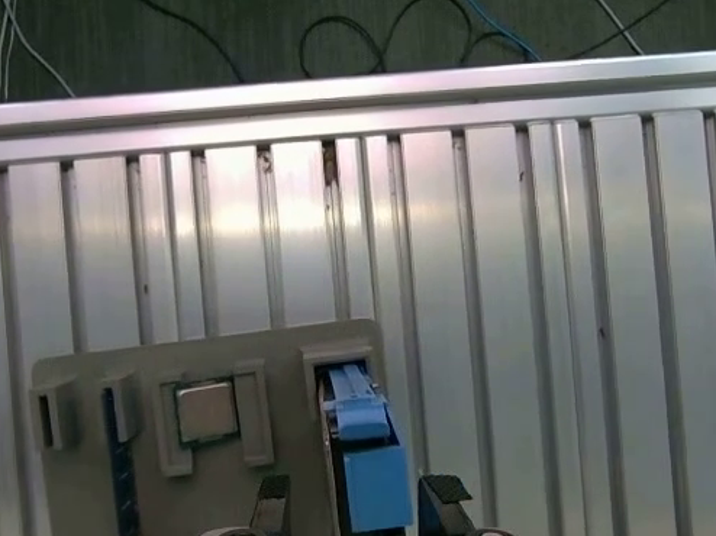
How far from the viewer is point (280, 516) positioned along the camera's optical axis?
125 millimetres

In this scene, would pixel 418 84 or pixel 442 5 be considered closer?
pixel 418 84

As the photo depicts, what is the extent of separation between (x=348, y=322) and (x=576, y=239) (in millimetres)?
151

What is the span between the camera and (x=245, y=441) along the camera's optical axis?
326 millimetres

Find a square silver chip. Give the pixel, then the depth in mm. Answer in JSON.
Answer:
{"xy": [205, 413], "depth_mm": 323}

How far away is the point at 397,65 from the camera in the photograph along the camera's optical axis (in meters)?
1.219

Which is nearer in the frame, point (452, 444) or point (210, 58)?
point (452, 444)

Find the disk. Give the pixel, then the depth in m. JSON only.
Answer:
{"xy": [365, 461], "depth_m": 0.188}

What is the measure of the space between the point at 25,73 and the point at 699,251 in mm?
1261

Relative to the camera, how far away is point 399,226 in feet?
1.178

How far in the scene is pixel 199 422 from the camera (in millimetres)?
321

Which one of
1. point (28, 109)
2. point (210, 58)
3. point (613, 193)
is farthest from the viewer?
point (210, 58)

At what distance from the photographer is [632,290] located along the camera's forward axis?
1.205 feet

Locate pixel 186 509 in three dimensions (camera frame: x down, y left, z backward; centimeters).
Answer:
(14.2, 10.1, -32.9)

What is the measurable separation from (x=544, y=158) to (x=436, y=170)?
0.221 ft

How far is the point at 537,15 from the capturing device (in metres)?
1.251

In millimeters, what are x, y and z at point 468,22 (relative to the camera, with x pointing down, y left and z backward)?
(-518, -232, -1235)

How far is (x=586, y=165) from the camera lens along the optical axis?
370 mm

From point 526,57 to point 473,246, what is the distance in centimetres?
102.3
